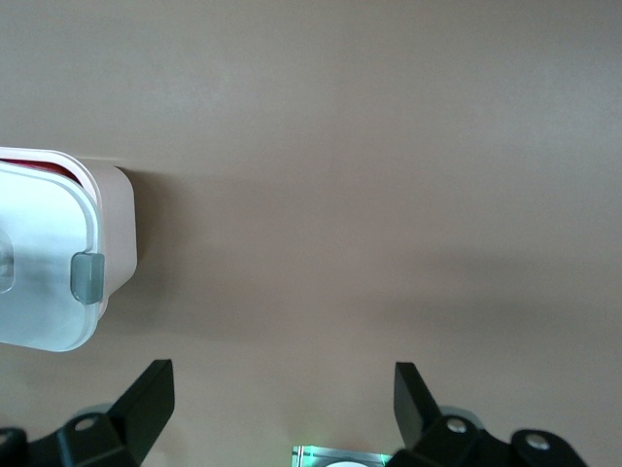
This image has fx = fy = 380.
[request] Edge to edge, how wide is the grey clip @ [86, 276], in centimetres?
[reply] I'd put it at 3.8 cm.
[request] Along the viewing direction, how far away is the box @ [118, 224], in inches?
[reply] Close to 20.5 in.
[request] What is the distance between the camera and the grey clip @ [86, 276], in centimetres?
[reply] It's about 45.1 cm away.
